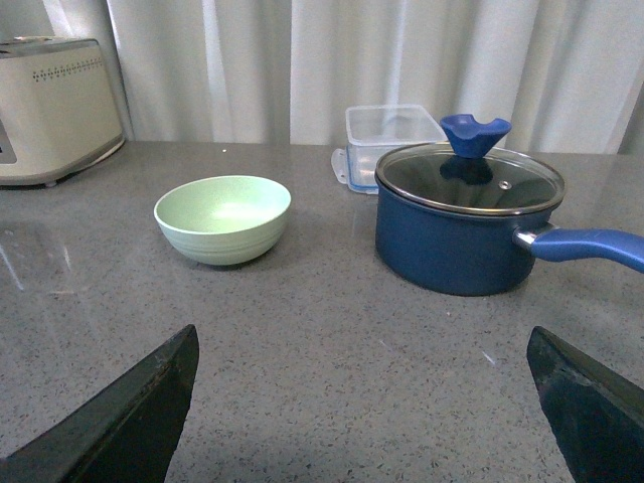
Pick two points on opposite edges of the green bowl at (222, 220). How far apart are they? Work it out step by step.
Physical span ≈ 12.3 cm
Edges: (157, 220), (286, 220)
Span in pixels = 286 − 157 = 129 px
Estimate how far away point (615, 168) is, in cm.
64.3
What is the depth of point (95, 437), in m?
0.062
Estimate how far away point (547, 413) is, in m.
0.092
